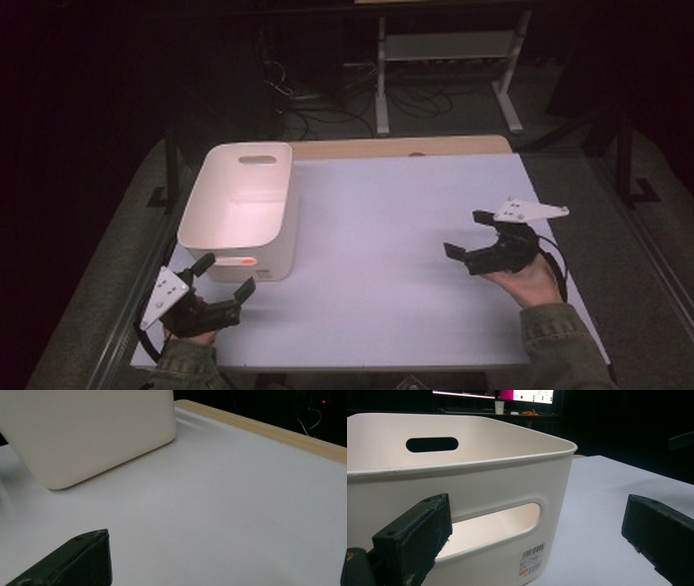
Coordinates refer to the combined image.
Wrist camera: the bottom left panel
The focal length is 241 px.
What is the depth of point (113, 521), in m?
0.298
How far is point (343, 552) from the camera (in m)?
0.241
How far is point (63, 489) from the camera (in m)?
0.357
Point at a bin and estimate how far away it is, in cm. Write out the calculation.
Position in the image: (84, 431)
Opposite edges: (4, 438), (175, 438)
Apparent size = 175 - 4 = 171 px
Actual size ≈ 24.3 cm
Depth = focal length · actual size / apparent size = 241 · 24.3 / 171 = 34.2 cm
